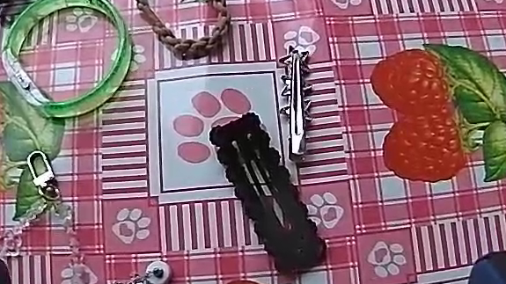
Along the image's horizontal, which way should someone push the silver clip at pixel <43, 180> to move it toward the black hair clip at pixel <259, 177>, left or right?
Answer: right
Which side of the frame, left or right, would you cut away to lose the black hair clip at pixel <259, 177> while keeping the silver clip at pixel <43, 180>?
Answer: right
